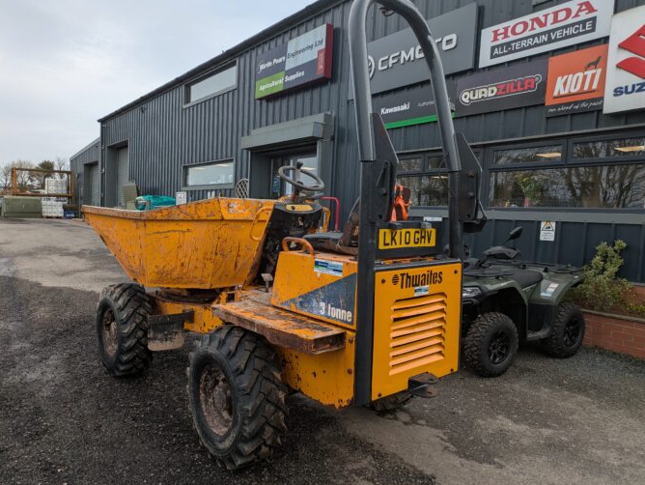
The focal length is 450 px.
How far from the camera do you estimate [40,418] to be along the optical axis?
3.55 m

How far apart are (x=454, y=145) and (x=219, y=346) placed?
2093mm

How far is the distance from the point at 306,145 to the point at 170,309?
6.97 metres

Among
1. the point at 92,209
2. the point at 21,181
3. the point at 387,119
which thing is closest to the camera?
the point at 92,209

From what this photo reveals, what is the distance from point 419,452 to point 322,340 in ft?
4.67

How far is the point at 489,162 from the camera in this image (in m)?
7.14

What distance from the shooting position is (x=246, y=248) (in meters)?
3.81

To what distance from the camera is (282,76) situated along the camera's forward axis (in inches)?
428

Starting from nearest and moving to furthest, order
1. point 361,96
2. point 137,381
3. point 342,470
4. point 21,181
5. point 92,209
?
point 361,96 < point 342,470 < point 137,381 < point 92,209 < point 21,181

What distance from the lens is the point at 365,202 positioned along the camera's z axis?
2.42m

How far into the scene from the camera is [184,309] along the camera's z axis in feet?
13.9

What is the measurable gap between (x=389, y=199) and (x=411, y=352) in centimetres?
101

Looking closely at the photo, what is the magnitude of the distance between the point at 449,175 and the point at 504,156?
438 cm

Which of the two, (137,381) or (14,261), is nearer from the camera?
(137,381)

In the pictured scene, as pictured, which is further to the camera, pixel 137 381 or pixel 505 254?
pixel 505 254

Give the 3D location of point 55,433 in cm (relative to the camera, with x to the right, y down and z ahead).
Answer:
(-196, 140, 334)

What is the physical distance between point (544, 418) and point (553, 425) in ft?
0.40

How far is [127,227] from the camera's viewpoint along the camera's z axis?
14.1ft

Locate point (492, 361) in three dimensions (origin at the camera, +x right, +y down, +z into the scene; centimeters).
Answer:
(181, 127, 482)

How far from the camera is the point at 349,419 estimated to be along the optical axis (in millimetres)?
3694

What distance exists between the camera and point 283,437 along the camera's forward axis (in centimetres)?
331

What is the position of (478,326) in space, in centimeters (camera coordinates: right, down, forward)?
(162, 87, 469)

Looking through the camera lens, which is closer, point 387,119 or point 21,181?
point 387,119
